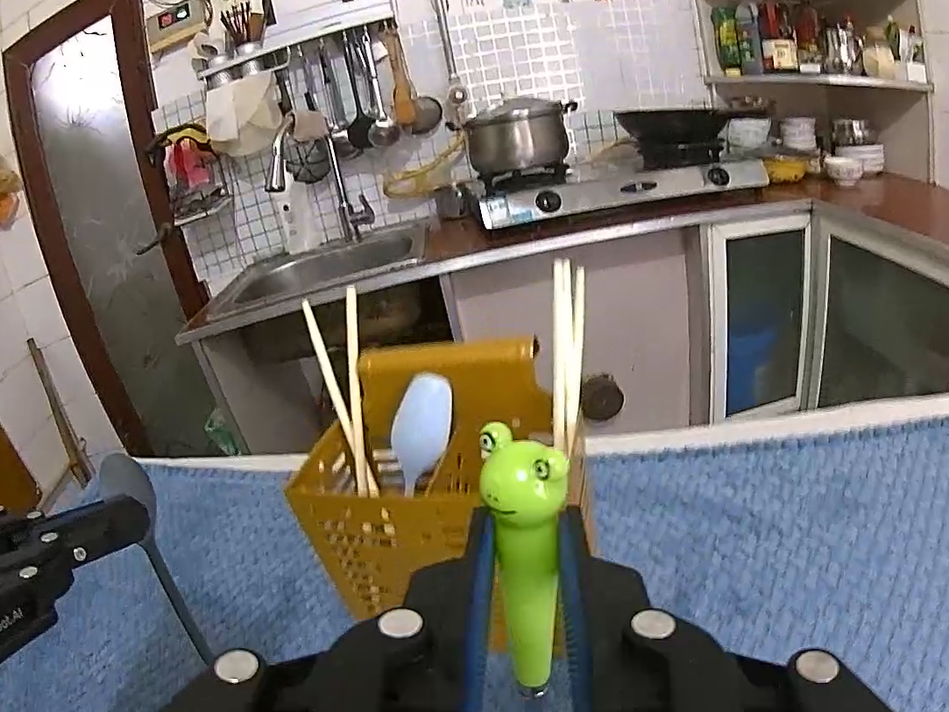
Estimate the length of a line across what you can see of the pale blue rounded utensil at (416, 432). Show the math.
Actual size ≈ 3.3 cm
Opposite edges: (392, 425), (447, 443)
Apparent size = √((447 - 392)² + (443 - 425)²) = 58 px
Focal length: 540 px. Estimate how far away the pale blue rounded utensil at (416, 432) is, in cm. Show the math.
Depth = focal length · actual size / apparent size = 540 · 3.3 / 58 = 30.7 cm
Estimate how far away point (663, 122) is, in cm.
118.0
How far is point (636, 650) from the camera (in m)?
0.071
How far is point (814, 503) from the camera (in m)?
0.349
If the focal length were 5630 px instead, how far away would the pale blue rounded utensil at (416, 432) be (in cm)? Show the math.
Depth = focal length · actual size / apparent size = 5630 · 3.3 / 58 = 320.3 cm
